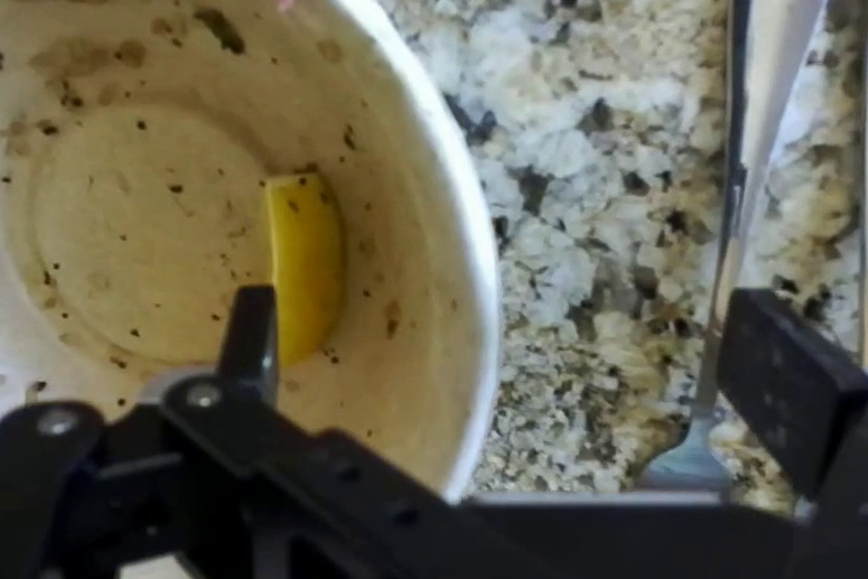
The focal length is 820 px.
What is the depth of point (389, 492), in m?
0.088
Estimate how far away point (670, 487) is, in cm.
24.9
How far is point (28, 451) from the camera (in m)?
0.099
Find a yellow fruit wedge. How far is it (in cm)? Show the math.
Position in the image: (302, 208)
Opposite edges: (301, 174), (315, 350)
Span in the image = sqrt((315 - 301)**2 + (350 - 174)**2) = 177 px
Physical span ~ 5.2 cm
Depth = focal length * physical span / span in the image = 820 * 5.2 / 177 = 24.1 cm
